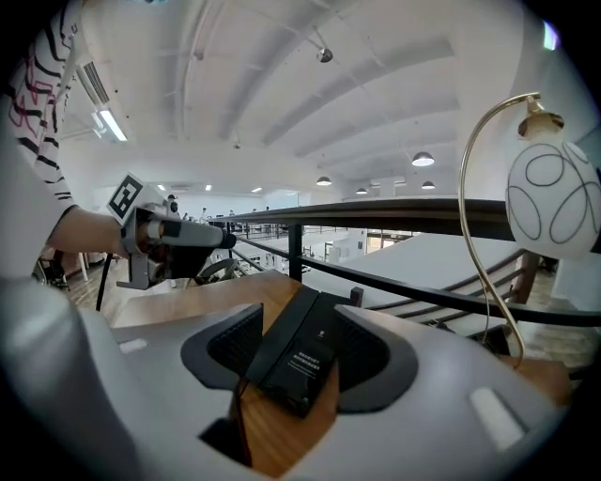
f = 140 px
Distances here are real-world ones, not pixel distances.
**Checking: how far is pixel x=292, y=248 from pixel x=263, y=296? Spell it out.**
One foot.

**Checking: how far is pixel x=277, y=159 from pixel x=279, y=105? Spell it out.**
Seven feet.

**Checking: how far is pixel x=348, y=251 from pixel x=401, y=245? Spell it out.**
Nineteen feet.

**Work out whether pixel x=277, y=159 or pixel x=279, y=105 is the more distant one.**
Pixel x=277, y=159.

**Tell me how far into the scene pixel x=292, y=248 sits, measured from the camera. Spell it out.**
Two feet.

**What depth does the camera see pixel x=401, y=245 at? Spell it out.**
Five feet.

